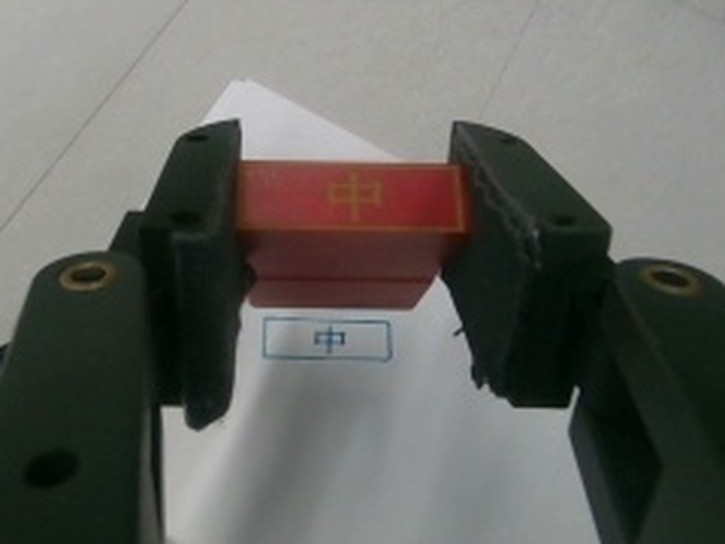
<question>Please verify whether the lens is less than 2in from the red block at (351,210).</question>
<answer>No</answer>
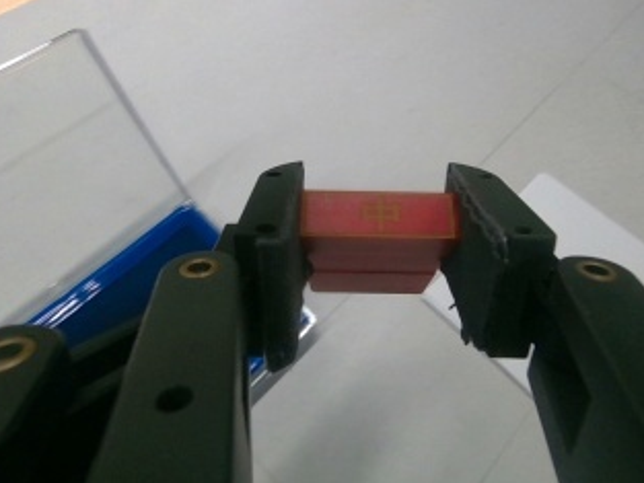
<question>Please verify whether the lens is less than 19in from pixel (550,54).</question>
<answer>Yes</answer>
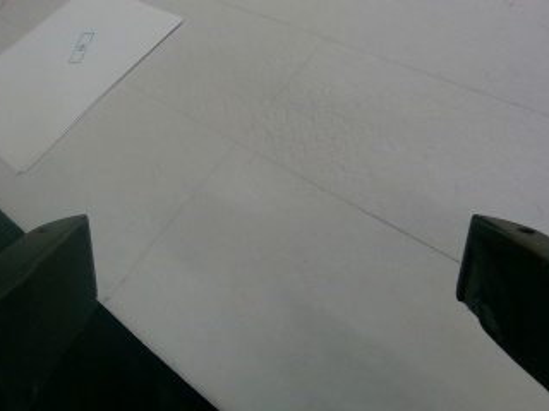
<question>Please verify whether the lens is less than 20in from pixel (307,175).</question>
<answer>Yes</answer>
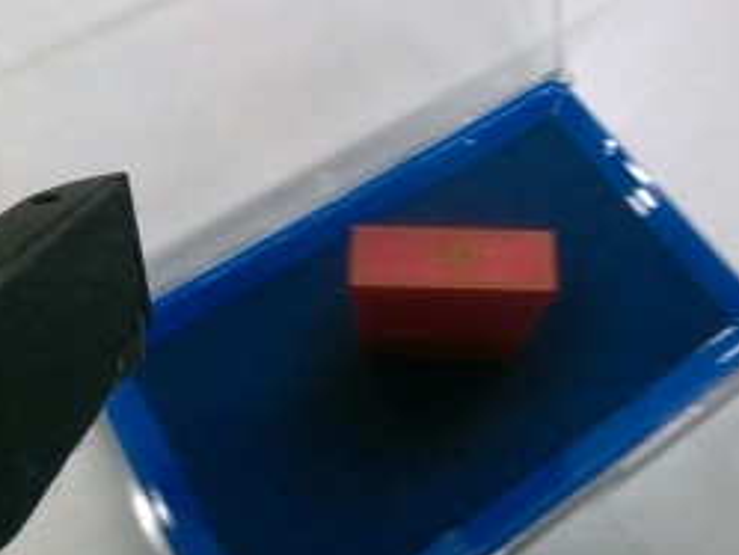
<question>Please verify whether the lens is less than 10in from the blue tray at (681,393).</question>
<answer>Yes</answer>
